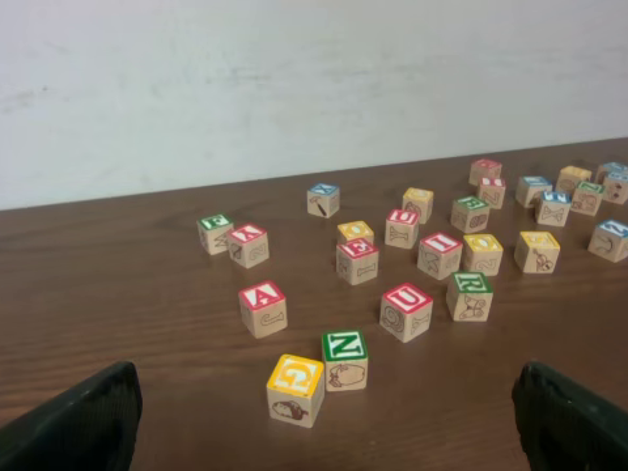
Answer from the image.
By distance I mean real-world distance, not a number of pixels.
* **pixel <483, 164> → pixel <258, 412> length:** 0.449 m
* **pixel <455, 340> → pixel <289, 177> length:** 0.371 m
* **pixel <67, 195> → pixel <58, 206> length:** 0.018 m
